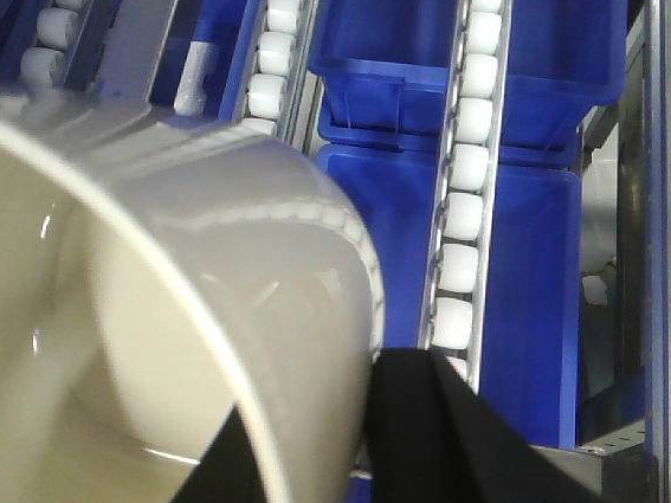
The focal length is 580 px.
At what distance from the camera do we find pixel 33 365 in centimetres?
16.0

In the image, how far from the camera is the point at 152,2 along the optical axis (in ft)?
1.262

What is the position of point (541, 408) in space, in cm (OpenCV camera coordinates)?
(24.8, 19.0, 71.3)

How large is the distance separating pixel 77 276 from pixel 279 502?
111mm

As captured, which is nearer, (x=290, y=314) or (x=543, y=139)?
(x=290, y=314)

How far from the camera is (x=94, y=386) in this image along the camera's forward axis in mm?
165

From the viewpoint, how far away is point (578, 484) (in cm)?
7.4

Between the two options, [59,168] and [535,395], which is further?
[535,395]

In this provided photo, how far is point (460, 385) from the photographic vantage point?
101 mm

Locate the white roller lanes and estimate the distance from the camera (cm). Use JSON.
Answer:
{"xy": [466, 180], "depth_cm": 38.0}

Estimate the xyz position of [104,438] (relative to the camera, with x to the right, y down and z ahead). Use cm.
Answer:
(-6.3, 5.1, 16.5)

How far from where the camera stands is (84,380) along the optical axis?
0.165m

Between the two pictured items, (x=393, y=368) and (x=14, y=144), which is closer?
(x=14, y=144)

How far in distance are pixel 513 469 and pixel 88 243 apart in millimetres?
124

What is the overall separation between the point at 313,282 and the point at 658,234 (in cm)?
35.6

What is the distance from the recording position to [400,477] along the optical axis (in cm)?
8.4

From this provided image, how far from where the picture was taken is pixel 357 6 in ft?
2.666

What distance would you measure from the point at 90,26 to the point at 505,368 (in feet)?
2.019
